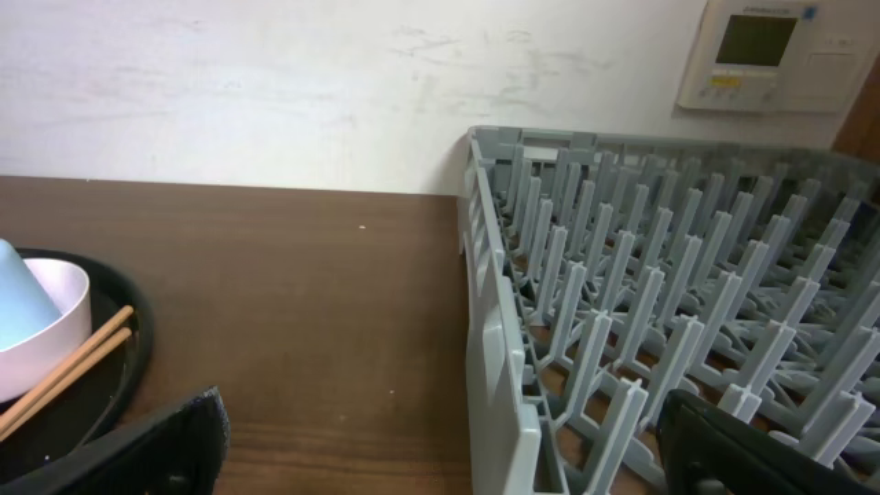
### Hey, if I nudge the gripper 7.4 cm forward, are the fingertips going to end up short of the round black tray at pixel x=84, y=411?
Yes

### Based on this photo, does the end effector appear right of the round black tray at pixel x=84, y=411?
Yes

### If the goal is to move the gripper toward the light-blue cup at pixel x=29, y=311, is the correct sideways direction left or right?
Left

